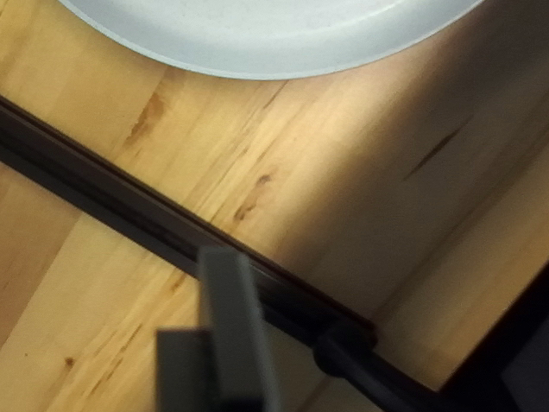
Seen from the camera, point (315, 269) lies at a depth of 43.0 centimeters.
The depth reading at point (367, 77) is 40.5 centimeters.
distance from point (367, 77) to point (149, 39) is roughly 9.4 centimeters
